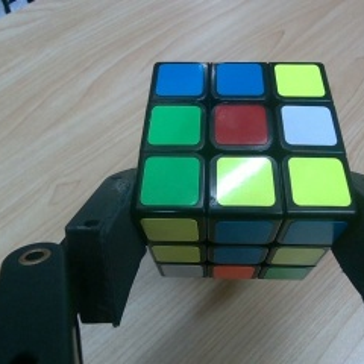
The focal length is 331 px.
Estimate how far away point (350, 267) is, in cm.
8.8
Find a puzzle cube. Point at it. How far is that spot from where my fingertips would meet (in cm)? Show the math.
Where the fingertips would meet: at (236, 204), depth ≈ 11.4 cm
Puzzle cube: at (243, 161), depth ≈ 8.9 cm
Forward = object depth − fingertip depth = 8.9 − 11.4 = -2.5 cm
Right of the fingertips ≈ 0.0 cm
Down from the fingertips ≈ -1.3 cm
Total distance = √(forward² + right² + down²) = √((-2.5)² + 0.0² + (-1.3)²) = 2.8 cm
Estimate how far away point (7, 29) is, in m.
0.275
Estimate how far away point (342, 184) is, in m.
0.085
